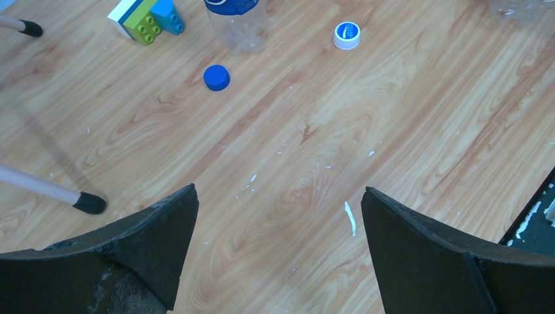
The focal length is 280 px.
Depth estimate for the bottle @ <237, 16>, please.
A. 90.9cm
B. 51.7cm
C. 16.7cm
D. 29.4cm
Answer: D. 29.4cm
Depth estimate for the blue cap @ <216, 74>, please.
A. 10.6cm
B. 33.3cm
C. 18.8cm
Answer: B. 33.3cm
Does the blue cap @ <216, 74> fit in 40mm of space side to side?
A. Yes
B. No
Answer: A. Yes
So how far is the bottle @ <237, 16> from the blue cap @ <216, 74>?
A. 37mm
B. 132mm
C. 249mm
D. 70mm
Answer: D. 70mm
